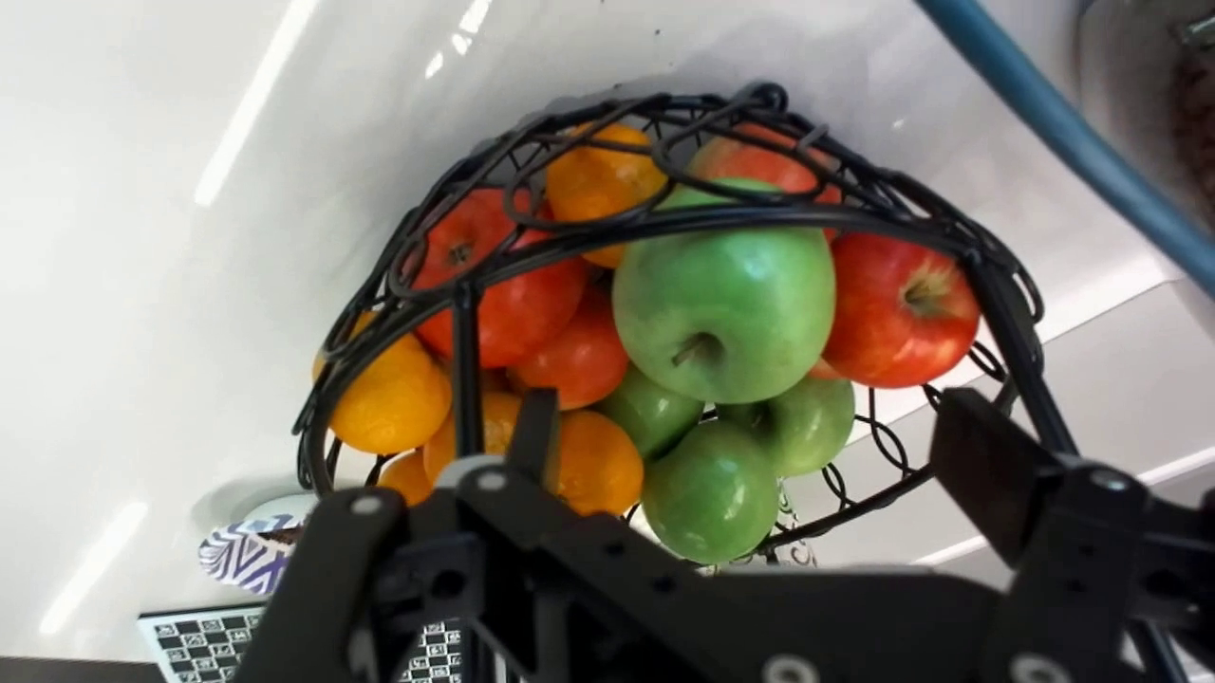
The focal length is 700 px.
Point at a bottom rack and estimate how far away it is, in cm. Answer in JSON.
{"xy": [608, 230], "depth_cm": 18.8}
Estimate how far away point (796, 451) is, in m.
0.367
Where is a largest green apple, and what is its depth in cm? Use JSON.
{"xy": [725, 303], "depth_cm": 19.9}
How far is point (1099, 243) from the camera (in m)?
0.386
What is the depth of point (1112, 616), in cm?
8.0
